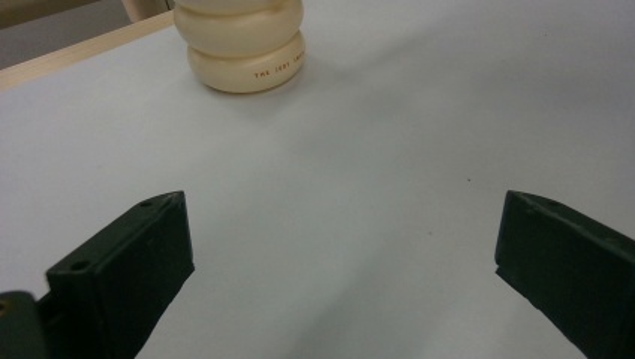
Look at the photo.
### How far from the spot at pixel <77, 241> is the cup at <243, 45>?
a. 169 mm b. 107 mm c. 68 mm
a. 169 mm

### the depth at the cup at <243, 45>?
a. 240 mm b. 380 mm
a. 240 mm

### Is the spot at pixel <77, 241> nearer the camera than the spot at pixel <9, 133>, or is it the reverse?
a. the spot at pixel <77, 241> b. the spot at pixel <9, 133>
a. the spot at pixel <77, 241>

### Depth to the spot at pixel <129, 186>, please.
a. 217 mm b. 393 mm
a. 217 mm

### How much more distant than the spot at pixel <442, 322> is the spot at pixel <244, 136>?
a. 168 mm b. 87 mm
b. 87 mm

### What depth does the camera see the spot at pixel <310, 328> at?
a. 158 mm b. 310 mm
a. 158 mm

